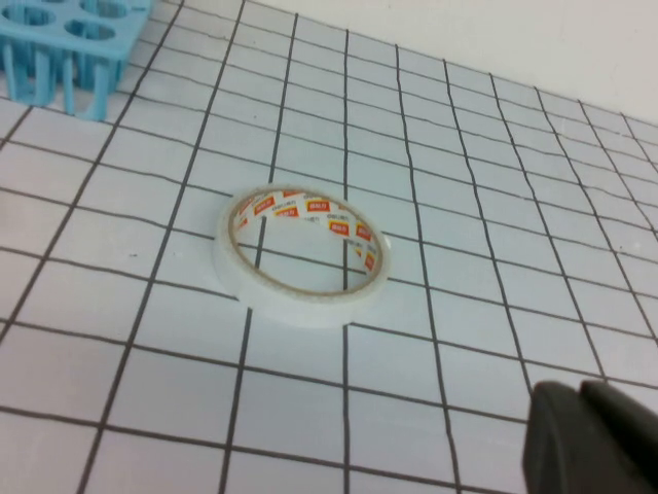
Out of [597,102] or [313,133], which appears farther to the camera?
[597,102]

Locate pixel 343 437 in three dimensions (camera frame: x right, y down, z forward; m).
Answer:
(0.012, 0.093, 0.318)

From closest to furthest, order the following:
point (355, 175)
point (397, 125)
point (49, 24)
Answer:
point (49, 24) < point (355, 175) < point (397, 125)

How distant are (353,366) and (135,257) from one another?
0.14m

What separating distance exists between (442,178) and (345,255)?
0.539 feet

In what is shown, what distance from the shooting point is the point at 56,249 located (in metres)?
0.35

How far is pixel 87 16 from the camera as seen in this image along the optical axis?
423mm

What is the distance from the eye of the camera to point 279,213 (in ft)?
1.40

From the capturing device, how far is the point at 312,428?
1.035 feet

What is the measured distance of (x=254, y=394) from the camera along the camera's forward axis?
31.9 centimetres

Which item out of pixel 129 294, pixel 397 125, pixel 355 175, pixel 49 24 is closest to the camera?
pixel 129 294

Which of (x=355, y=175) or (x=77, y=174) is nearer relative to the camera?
(x=77, y=174)

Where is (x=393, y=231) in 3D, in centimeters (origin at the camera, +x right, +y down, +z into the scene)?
(5.4, -1.8, 46.3)

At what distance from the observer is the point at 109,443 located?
0.909 feet

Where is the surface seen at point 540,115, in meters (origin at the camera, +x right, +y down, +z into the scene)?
(0.252, -0.160, 0.718)

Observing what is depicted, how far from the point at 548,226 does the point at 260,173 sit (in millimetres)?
257

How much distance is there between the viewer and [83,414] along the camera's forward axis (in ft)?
0.93

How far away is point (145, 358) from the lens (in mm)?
314

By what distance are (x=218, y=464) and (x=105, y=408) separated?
0.06m

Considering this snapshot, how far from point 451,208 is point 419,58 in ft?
0.94

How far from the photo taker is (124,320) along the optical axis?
12.87 inches

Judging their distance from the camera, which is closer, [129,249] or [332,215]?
[129,249]

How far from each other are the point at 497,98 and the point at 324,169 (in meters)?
0.32
